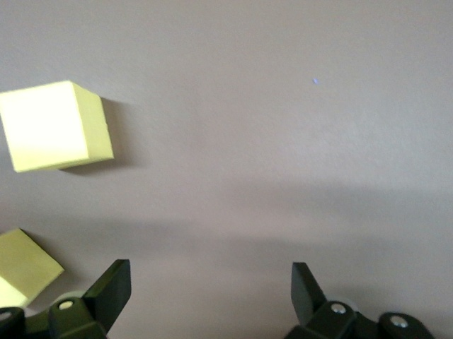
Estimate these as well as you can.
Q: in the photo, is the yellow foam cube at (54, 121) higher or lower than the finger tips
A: Higher.
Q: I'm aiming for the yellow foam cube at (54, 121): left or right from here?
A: Left.
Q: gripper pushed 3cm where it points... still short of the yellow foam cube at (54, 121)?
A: Yes.
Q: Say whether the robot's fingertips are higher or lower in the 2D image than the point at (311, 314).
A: Higher.
